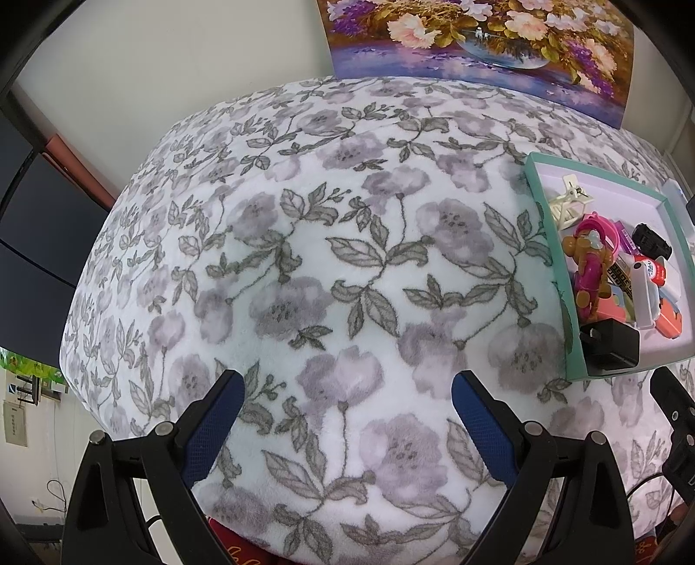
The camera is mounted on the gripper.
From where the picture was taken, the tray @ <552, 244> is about one hundred eighty-six millimetres away.
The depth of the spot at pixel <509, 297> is one hundred ninety-three millimetres.
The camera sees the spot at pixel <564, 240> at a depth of one hundred sixty-one millimetres.
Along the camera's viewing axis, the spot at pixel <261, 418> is one hundred ninety-nine millimetres out.
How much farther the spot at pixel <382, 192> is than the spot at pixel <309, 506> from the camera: ninety-two millimetres.
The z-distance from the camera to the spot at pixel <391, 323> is two hundred seven millimetres.
